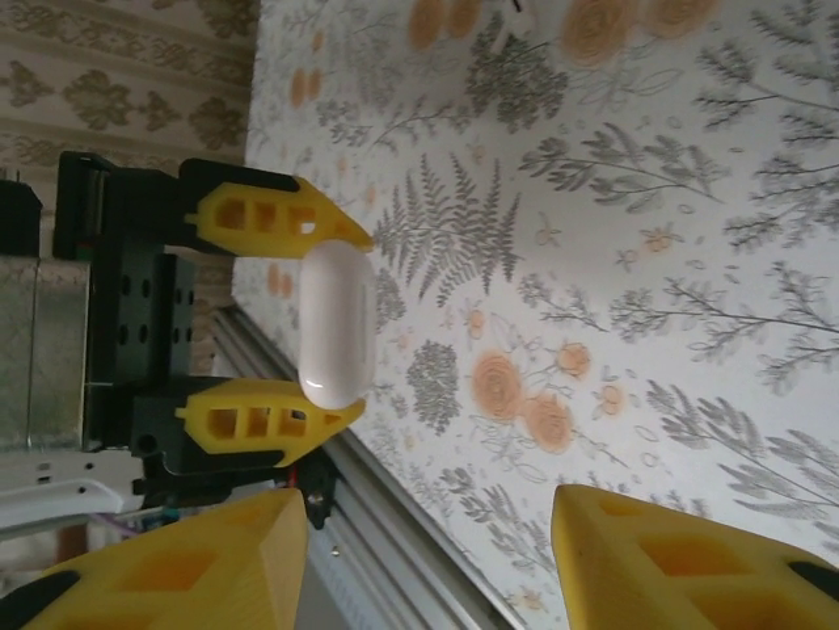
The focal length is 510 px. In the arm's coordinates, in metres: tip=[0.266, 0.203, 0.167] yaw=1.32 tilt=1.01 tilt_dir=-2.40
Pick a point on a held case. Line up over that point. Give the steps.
Held case: pixel (334, 328)
Where the gripper would land: (766, 417)
Error right in the image ≈ -0.078 m
Error up in the image ≈ 0.035 m
Image right, in the arm's axes = (cos(yaw), sin(yaw)) = (cos(1.32), sin(1.32)) = (0.248, 0.969)
Image up, in the arm's axes = (-sin(yaw), cos(yaw)) = (-0.969, 0.248)
Move = error right * image right + error up * image up = -0.078 * (0.248, 0.969) + 0.035 * (-0.969, 0.248) = (-0.053, -0.067) m
New position = tip + move = (0.266, 0.203) + (-0.053, -0.067) = (0.213, 0.136) m
Distance to move = sqrt((-0.053)^2 + (-0.067)^2) = 0.085 m
Lined up before moving (within 0.02 m)? 0.085 >= 0.02, so no
